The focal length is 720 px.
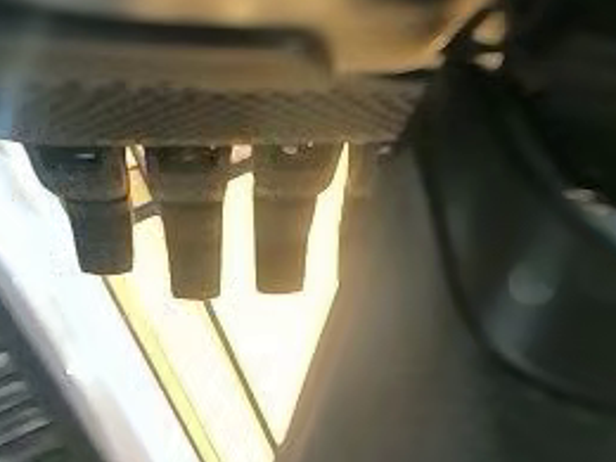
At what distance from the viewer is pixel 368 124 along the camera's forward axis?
8.5 cm

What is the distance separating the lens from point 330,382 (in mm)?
63

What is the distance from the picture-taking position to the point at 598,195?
2.04 inches

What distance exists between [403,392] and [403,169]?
1.7cm

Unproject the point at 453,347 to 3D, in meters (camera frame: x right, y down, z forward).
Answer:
(0.011, 0.009, 0.053)

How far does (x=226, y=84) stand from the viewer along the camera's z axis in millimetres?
70

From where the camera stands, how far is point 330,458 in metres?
0.06

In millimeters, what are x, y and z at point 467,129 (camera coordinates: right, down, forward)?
(11, -7, 53)

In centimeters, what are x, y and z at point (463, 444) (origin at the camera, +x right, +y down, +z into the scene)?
(1.2, 1.6, 5.4)

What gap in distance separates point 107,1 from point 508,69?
30 millimetres

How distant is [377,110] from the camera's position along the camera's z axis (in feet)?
0.27

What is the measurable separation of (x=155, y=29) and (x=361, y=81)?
2.3cm

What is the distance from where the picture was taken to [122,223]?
14.5cm

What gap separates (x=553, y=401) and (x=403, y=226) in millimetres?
16

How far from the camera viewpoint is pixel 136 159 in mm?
131

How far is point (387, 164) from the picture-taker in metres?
0.06

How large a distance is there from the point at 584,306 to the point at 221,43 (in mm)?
35
